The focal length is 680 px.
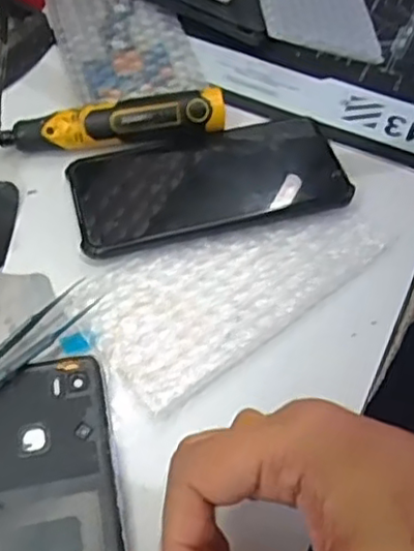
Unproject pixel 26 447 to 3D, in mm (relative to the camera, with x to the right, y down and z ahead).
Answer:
(-90, 86, 341)

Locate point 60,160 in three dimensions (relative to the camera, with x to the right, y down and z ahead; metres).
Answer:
(-0.095, -0.075, 0.440)

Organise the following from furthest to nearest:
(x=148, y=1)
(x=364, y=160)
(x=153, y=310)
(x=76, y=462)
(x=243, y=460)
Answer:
(x=148, y=1)
(x=364, y=160)
(x=153, y=310)
(x=76, y=462)
(x=243, y=460)

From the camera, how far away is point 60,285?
0.388 metres

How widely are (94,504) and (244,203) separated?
191 millimetres

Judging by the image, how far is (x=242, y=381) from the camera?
35.8cm

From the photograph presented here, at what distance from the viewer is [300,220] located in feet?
1.347

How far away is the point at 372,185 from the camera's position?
0.430 m

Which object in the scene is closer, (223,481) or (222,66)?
(223,481)

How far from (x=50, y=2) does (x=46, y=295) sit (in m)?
0.261

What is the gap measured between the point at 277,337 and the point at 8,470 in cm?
15.3

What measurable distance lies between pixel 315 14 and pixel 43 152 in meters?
0.218

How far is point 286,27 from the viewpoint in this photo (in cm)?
47.2

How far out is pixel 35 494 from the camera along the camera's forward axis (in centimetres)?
32.7

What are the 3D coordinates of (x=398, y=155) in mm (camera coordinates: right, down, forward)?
(127, -80, 453)

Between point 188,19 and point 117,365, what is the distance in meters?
0.286

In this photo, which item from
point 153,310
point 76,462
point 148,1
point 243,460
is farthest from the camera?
point 148,1

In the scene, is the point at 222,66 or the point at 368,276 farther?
the point at 222,66

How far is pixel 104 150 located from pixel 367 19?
235 mm

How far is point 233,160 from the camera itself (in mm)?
435

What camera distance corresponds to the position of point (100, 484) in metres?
0.328

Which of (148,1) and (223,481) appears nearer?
(223,481)

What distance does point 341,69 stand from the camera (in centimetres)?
49.5
